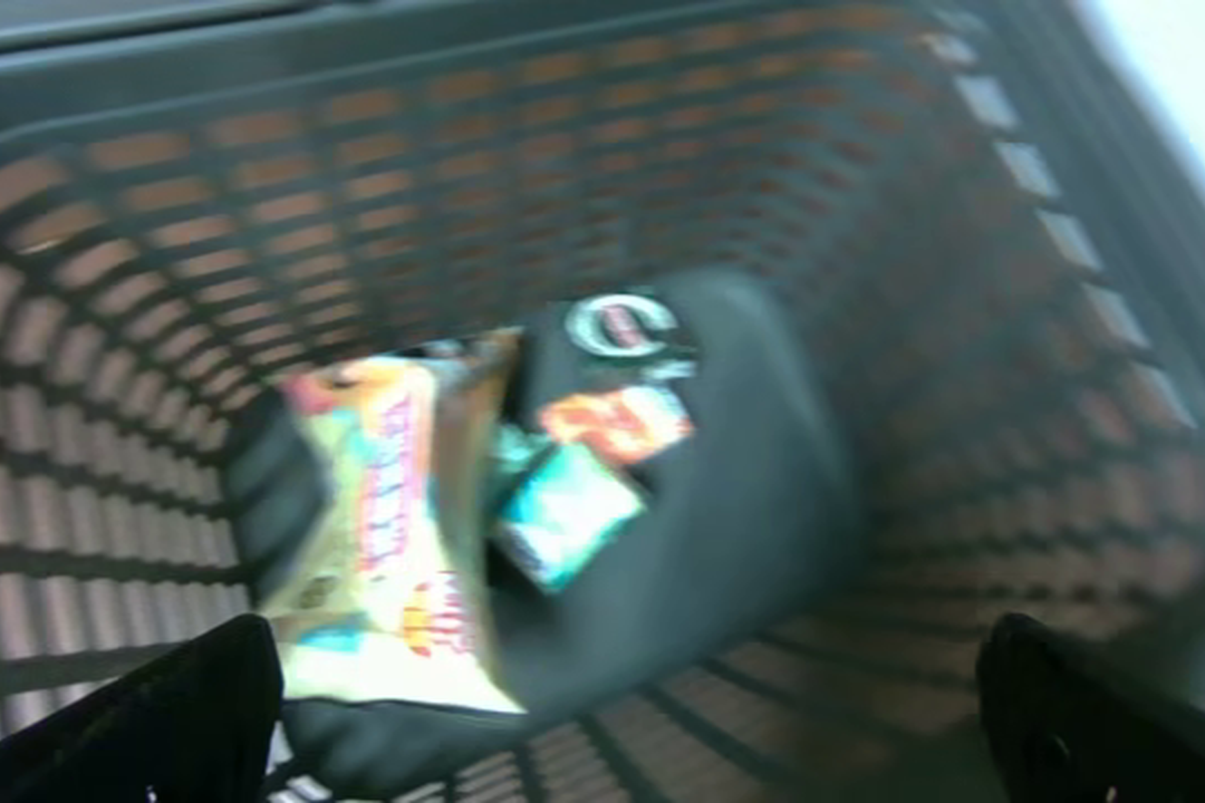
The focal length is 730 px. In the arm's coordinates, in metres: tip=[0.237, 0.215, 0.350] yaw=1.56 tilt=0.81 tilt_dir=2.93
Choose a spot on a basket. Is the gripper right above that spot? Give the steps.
Basket: at (105, 335)
Going straight down, the gripper lands at: (495, 654)
Offset right in the image: about -0.172 m
Offset up in the image: about 0.121 m
Image right, in the arm's axes = (cos(yaw), sin(yaw)) = (cos(1.56), sin(1.56)) = (0.011, 1.000)
Image up, in the arm's axes = (-sin(yaw), cos(yaw)) = (-1.000, 0.011)
Move = offset right * image right + offset up * image up = -0.172 * (0.011, 1.000) + 0.121 * (-1.000, 0.011) = (-0.123, -0.171) m
Target = tip + move = (0.237, 0.215) + (-0.123, -0.171) = (0.114, 0.044) m
Length of the move = sqrt((-0.123)^2 + (-0.171)^2) = 0.211 m
Lined up (within 0.02 m)? 0.211 >= 0.02, so no
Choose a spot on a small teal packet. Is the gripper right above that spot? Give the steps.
Small teal packet: at (563, 511)
Going straight down, the gripper lands at: (495, 654)
Offset right in the image: about 0.034 m
Offset up in the image: about 0.079 m
Image right, in the arm's axes = (cos(yaw), sin(yaw)) = (cos(1.56), sin(1.56)) = (0.011, 1.000)
Image up, in the arm's axes = (-sin(yaw), cos(yaw)) = (-1.000, 0.011)
Move = offset right * image right + offset up * image up = 0.034 * (0.011, 1.000) + 0.079 * (-1.000, 0.011) = (-0.079, 0.035) m
Target = tip + move = (0.237, 0.215) + (-0.079, 0.035) = (0.158, 0.250) m
Length of the move = sqrt((-0.079)^2 + 0.035^2) = 0.086 m
Lined up (within 0.02 m)? 0.086 >= 0.02, so no
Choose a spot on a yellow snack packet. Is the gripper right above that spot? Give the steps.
Yellow snack packet: at (387, 536)
Going straight down, the gripper lands at: (495, 654)
Offset right in the image: about -0.064 m
Offset up in the image: about 0.060 m
Image right, in the arm's axes = (cos(yaw), sin(yaw)) = (cos(1.56), sin(1.56)) = (0.011, 1.000)
Image up, in the arm's axes = (-sin(yaw), cos(yaw)) = (-1.000, 0.011)
Move = offset right * image right + offset up * image up = -0.064 * (0.011, 1.000) + 0.060 * (-1.000, 0.011) = (-0.061, -0.063) m
Target = tip + move = (0.237, 0.215) + (-0.061, -0.063) = (0.176, 0.152) m
Length of the move = sqrt((-0.061)^2 + (-0.063)^2) = 0.088 m
Lined up (within 0.02 m)? 0.088 >= 0.02, so no
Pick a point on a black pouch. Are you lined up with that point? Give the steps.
Black pouch: at (625, 331)
Going straight down, the gripper lands at: (495, 654)
Offset right in the image: about 0.066 m
Offset up in the image: about 0.190 m
Image right, in the arm's axes = (cos(yaw), sin(yaw)) = (cos(1.56), sin(1.56)) = (0.011, 1.000)
Image up, in the arm's axes = (-sin(yaw), cos(yaw)) = (-1.000, 0.011)
Move = offset right * image right + offset up * image up = 0.066 * (0.011, 1.000) + 0.190 * (-1.000, 0.011) = (-0.189, 0.068) m
Target = tip + move = (0.237, 0.215) + (-0.189, 0.068) = (0.048, 0.283) m
Length of the move = sqrt((-0.189)^2 + 0.068^2) = 0.201 m
Lined up (within 0.02 m)? 0.201 >= 0.02, so no
